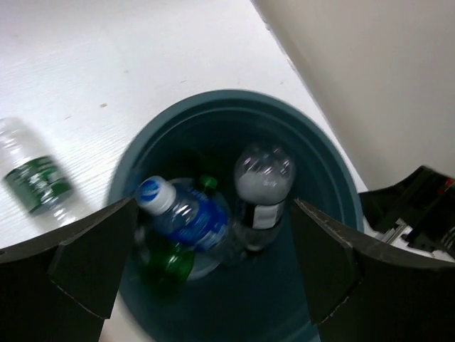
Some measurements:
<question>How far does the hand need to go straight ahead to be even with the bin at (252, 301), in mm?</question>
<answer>10 mm.</answer>
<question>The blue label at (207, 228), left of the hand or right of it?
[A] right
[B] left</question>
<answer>[B]</answer>
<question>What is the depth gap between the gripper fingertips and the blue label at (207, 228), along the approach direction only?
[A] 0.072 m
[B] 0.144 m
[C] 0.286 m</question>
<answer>[A]</answer>
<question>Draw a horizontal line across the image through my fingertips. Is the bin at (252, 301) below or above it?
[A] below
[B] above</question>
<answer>[A]</answer>
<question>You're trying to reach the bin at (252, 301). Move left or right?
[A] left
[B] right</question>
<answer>[B]</answer>
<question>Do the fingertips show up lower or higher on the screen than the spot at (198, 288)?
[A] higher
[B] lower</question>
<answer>[A]</answer>
